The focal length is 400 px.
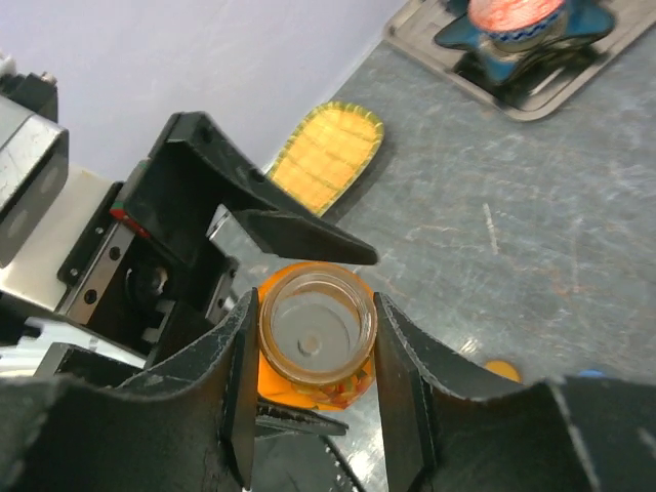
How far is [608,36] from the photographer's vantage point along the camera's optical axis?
48.3cm

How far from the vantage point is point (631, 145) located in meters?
0.429

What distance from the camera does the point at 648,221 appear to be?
39.5 centimetres

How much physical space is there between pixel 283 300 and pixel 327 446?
15.69 inches

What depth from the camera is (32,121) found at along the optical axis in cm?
12.3

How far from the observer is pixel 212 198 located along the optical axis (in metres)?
0.211

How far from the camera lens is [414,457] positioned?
0.228ft

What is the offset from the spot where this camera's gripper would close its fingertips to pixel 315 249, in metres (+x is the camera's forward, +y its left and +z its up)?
(0.080, 0.004, 0.019)

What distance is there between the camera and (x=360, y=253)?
0.724 feet

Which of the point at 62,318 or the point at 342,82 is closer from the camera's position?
the point at 62,318

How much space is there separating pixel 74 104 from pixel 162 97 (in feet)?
0.389

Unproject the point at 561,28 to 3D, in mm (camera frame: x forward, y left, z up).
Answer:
(493, -292, 272)

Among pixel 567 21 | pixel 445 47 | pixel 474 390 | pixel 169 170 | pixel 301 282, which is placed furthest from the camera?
pixel 445 47

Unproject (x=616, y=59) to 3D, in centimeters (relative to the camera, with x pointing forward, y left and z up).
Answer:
(47.2, -34.6, 22.2)

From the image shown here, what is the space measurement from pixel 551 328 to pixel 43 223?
429 millimetres

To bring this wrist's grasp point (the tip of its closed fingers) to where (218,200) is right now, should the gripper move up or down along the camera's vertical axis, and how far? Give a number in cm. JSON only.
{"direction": "up", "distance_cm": 4.5}

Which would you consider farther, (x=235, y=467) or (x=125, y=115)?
(x=125, y=115)

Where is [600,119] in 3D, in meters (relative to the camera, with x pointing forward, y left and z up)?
(0.456, -0.315, 0.147)

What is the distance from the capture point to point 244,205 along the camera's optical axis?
209 mm

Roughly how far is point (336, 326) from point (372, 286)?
1.285 feet

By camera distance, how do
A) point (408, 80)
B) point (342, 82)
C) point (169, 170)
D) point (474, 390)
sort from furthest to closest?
point (342, 82) > point (408, 80) > point (169, 170) > point (474, 390)

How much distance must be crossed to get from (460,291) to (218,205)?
334 millimetres

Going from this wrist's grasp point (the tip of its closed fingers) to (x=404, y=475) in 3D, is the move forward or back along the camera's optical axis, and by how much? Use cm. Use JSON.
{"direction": "back", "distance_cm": 6.9}

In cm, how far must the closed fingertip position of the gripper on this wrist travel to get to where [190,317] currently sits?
8.5

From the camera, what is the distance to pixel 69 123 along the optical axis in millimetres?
555

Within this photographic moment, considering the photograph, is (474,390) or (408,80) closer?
(474,390)

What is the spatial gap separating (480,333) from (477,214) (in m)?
0.144
